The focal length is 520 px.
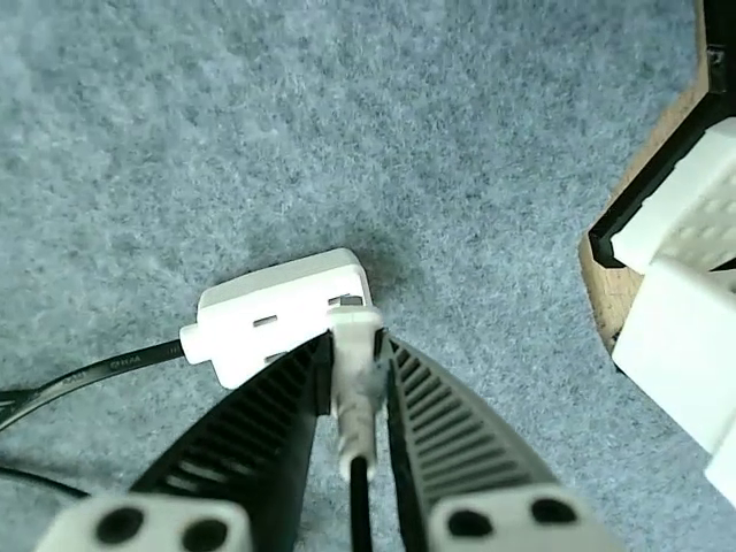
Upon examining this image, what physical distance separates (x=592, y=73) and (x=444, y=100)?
0.152 ft

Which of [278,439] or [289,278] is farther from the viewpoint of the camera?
[289,278]

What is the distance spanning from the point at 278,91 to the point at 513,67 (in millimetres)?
67

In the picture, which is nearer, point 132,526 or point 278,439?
point 132,526

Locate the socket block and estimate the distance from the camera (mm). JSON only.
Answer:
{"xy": [270, 316], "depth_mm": 148}

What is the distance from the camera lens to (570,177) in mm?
169

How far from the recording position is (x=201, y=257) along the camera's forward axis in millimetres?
154

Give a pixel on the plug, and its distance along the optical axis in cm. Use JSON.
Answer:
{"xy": [357, 401], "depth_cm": 12.0}

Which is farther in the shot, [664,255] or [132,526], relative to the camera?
[664,255]

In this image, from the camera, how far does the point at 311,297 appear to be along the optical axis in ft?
0.482

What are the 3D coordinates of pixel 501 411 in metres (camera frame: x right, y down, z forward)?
(0.055, 0.055, 0.211)

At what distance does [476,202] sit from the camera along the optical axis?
16.6 cm

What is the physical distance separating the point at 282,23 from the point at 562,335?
14.6 centimetres

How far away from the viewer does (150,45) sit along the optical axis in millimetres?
127

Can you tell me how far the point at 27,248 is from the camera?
142 mm

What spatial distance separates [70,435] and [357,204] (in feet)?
0.396

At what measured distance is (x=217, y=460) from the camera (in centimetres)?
8.7

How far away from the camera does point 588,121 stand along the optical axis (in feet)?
0.531

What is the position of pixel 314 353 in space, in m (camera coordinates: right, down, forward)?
(-0.013, 0.018, 0.123)
